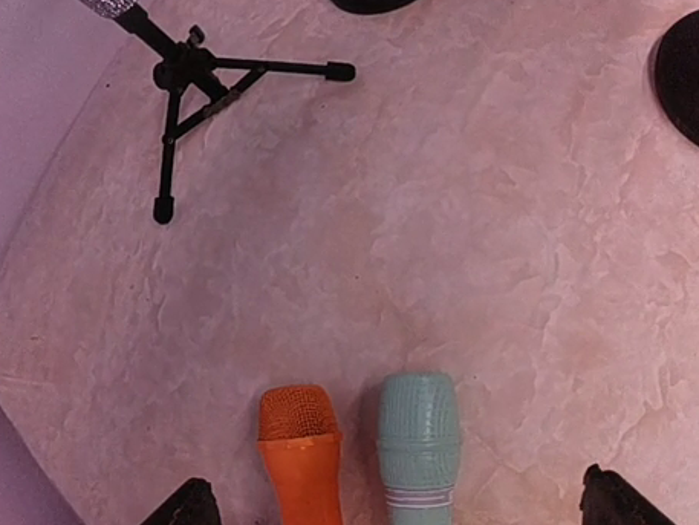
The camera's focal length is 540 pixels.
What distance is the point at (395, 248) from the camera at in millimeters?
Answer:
335 millimeters
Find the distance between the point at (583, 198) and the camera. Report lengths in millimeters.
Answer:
295 millimeters
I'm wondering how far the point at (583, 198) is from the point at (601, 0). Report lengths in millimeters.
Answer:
153 millimeters
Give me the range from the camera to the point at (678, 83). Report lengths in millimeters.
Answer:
272 millimeters
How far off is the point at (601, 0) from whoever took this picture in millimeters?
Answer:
319 millimeters
